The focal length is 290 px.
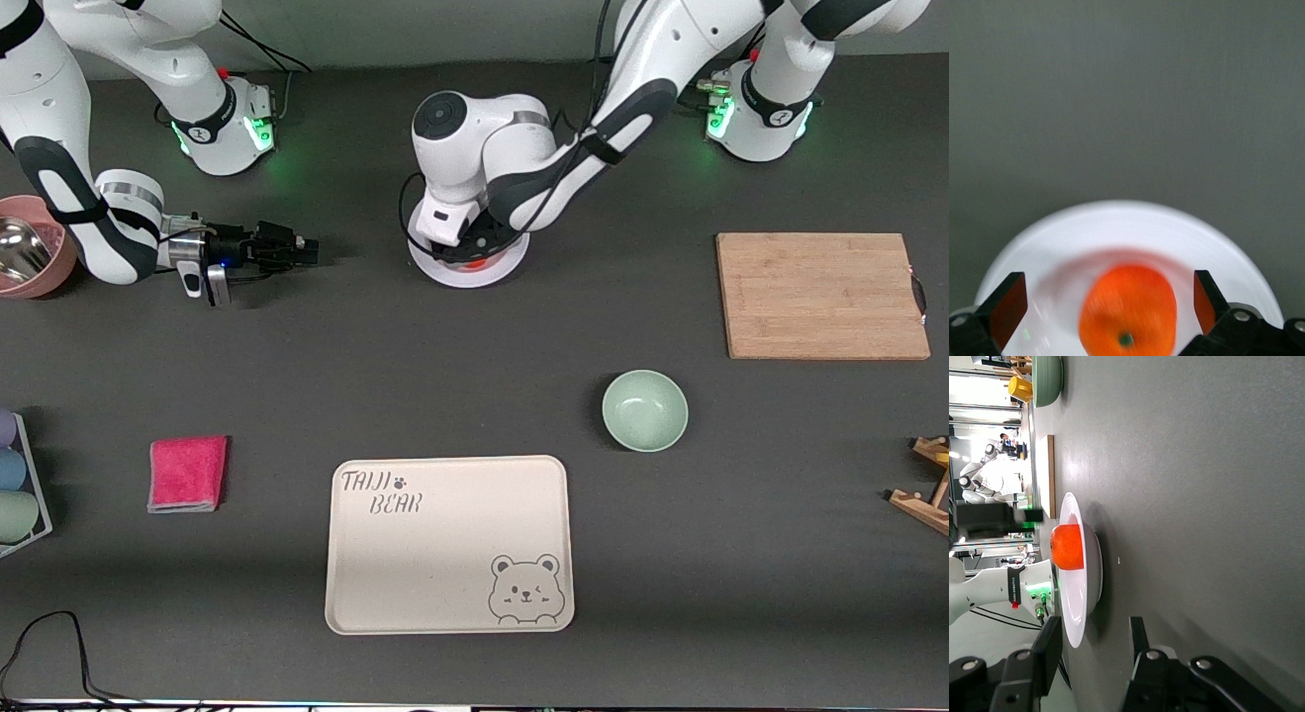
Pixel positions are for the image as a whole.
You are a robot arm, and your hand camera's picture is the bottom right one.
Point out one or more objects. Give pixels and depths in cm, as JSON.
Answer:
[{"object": "orange", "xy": [1068, 547], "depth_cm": 36.9}]

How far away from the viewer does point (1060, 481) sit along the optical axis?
0.700 m

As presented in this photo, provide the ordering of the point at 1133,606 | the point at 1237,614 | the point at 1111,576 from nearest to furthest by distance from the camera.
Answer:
the point at 1237,614 → the point at 1133,606 → the point at 1111,576

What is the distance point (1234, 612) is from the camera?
0.505ft

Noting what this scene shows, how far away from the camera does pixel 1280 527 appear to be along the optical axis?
125mm

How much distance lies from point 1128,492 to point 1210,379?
137 millimetres

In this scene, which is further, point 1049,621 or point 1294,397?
point 1049,621

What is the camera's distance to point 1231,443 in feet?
0.487

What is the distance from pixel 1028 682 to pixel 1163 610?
0.492 ft

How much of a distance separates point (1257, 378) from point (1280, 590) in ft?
0.309

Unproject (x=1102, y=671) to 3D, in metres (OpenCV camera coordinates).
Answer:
(-0.037, 0.202, 0.417)

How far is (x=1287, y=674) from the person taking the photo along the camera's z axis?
0.413ft

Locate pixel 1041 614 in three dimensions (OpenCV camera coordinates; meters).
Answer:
(-0.266, 0.250, 0.872)

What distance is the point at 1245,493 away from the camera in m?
0.142

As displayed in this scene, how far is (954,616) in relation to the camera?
809 mm

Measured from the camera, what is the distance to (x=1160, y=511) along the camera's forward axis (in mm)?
224

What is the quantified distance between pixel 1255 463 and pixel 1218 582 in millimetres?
67

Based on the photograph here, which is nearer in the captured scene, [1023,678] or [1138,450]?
[1023,678]
